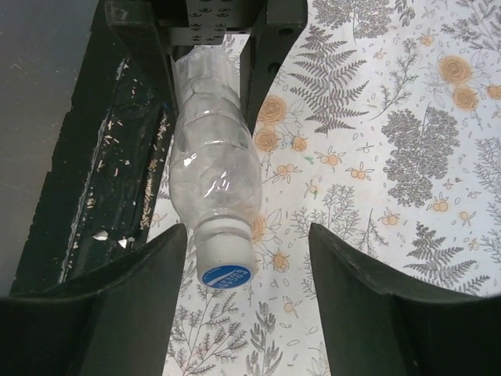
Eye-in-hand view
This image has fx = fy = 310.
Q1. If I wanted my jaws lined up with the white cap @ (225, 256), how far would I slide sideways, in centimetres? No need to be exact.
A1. Roughly 1 cm to the left for the white cap @ (225, 256).

